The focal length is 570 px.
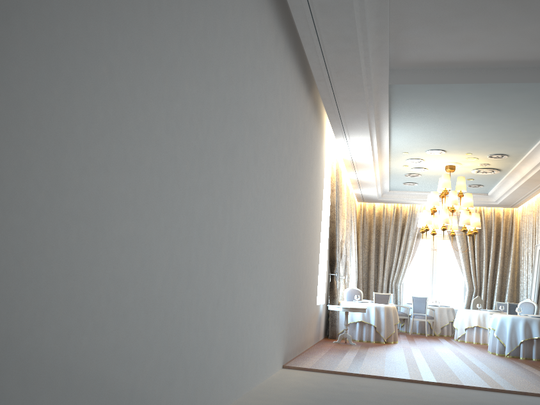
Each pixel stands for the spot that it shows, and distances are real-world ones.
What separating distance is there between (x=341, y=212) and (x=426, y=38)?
649 centimetres

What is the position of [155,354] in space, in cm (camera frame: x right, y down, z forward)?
(-71, 94, 349)

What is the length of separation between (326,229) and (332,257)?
0.72 metres

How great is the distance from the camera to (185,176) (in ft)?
12.7

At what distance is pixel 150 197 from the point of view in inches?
131

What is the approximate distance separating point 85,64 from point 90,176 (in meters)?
0.51

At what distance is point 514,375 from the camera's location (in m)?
8.76

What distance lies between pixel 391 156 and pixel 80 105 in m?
11.6

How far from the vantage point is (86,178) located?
8.60 ft

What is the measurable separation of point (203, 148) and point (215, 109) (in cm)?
43

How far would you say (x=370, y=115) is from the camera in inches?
389

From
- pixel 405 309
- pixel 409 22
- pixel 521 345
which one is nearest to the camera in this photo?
pixel 409 22

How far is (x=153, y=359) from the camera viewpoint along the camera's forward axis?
3.45m

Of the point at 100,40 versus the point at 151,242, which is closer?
the point at 100,40

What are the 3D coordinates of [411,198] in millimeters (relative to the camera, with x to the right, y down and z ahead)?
(4443, -118, 18055)

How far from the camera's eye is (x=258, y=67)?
5807mm

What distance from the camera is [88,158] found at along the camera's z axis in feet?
8.63

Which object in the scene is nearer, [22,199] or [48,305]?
[22,199]

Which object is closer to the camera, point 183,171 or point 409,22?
point 183,171

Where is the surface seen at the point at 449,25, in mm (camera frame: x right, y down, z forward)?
(2301, -2274, 7410)

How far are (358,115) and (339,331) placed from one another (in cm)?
534

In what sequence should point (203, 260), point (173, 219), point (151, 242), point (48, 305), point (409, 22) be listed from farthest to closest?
point (409, 22) → point (203, 260) → point (173, 219) → point (151, 242) → point (48, 305)

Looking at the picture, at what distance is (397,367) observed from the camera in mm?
8569
